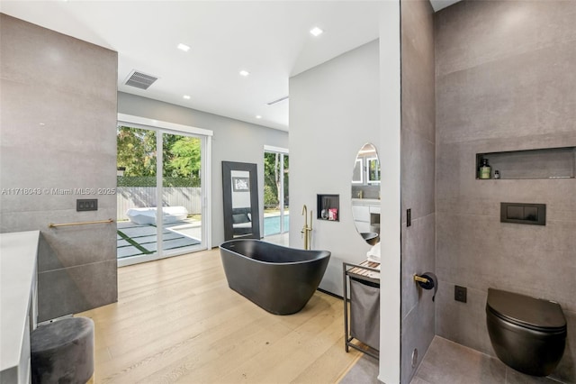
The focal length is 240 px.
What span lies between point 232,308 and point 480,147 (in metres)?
2.82

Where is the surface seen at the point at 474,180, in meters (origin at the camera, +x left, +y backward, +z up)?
(-1.54, -2.00, 0.09)

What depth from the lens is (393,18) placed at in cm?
153

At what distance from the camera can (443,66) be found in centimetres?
212

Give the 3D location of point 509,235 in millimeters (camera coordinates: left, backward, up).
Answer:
(-1695, -1855, -334)

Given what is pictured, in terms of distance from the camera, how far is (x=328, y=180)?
304 centimetres

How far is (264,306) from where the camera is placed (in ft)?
8.71

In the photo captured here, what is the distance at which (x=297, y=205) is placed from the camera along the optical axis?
3.40 m

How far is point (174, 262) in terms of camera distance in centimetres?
431

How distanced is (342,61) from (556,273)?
271 cm

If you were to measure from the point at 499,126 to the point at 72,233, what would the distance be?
13.5 ft

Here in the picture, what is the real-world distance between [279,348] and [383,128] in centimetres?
191

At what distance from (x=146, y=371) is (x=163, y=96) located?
4.01 meters

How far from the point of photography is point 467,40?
201 centimetres

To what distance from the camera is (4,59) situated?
7.30 ft

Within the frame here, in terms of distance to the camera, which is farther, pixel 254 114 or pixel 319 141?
pixel 254 114

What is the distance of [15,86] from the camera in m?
2.28

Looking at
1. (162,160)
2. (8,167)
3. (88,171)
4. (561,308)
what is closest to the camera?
(561,308)

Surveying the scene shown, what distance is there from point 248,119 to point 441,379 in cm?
525

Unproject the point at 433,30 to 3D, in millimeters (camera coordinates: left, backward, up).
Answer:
(-1284, -2145, 1427)

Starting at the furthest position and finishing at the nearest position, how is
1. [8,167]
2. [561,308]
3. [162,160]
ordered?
[162,160] > [8,167] > [561,308]

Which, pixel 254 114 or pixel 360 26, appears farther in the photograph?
pixel 254 114

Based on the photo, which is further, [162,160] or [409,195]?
[162,160]
